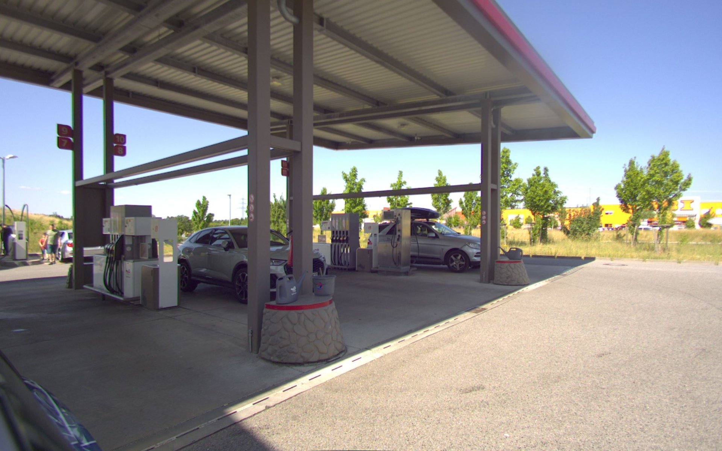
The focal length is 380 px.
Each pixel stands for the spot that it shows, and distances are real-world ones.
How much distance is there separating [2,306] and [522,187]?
77.3 feet

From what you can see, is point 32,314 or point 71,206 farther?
point 71,206

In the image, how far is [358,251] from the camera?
12.7 metres

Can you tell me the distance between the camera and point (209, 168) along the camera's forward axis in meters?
6.38

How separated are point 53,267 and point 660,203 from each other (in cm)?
2876

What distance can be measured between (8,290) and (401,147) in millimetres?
15177

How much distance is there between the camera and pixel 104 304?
25.1 ft

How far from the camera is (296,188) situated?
4.92m

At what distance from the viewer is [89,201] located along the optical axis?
10.0m

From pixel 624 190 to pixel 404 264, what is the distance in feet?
68.9

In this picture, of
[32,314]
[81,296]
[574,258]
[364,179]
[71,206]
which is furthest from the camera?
[364,179]

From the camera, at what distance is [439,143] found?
16.8 meters

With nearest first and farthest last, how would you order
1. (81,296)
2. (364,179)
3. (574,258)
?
(81,296) < (574,258) < (364,179)

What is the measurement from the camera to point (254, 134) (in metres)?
4.28

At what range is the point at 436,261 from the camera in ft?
41.4

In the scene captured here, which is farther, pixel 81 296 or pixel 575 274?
pixel 575 274

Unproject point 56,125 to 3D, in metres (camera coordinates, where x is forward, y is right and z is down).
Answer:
(9.36, -7.47, -2.40)

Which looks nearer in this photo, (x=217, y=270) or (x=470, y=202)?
(x=217, y=270)

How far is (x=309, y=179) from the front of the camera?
16.1 feet

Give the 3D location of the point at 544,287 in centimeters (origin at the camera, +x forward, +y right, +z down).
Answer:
(898, 452, 147)

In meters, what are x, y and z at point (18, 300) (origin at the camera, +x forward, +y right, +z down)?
(8.36, -7.49, 1.64)

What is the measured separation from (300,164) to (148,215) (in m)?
4.88

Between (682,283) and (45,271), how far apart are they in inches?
819
